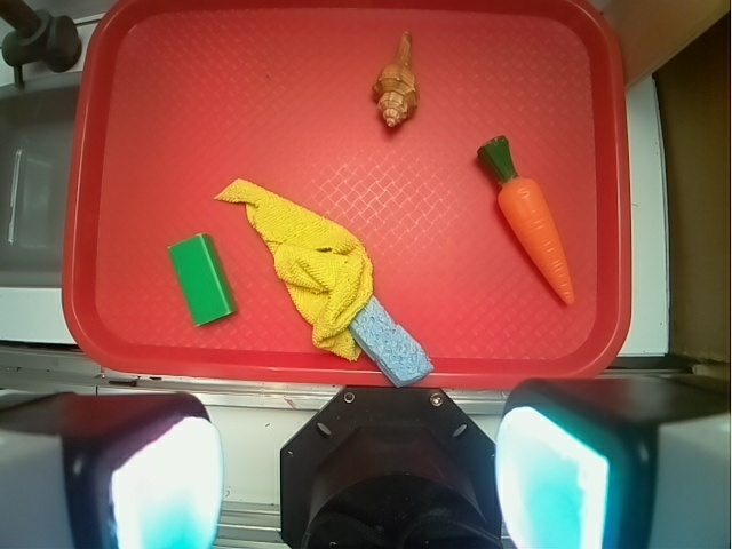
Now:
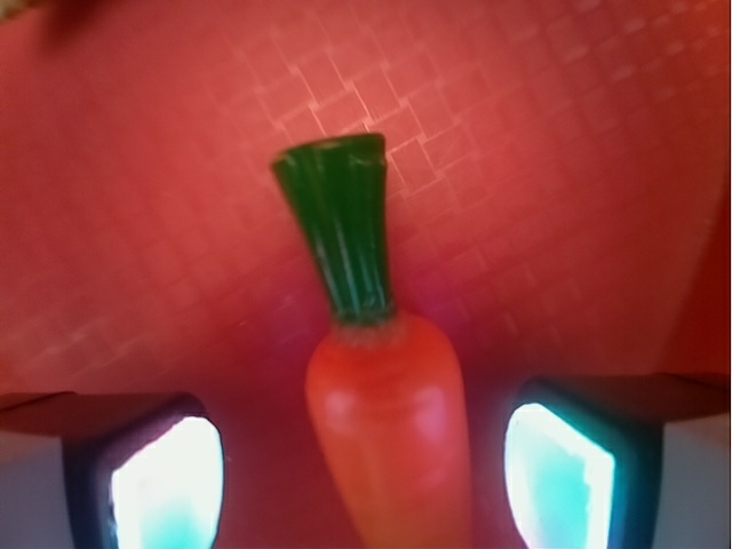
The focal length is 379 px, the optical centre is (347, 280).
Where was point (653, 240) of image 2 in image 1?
[575, 152]
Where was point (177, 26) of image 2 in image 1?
[425, 128]
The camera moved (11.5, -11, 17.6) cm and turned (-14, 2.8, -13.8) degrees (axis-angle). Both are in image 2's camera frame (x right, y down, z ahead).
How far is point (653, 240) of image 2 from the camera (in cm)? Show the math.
Same point in image 1: (575, 152)
Lens distortion: too large to triangulate
Estimated depth ≈ 8.3 cm
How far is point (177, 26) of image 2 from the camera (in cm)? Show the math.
Same point in image 1: (425, 128)
Lens distortion: too large to triangulate
Estimated depth ≈ 7.5 cm
